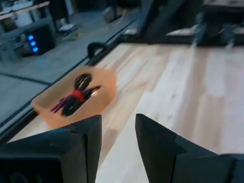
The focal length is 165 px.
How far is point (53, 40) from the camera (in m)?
3.709
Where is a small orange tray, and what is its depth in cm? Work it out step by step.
Pixel: (106, 87)
Edge pixels: (44, 122), (115, 72)
Apparent size = √((115 - 44)² + (122 - 72)²) = 87 px
Real size ≈ 21.4 cm
Distance = focal length · real size / apparent size = 165 · 21.4 / 87 = 40.6 cm
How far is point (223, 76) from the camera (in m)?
0.436
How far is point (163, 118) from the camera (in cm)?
35.3
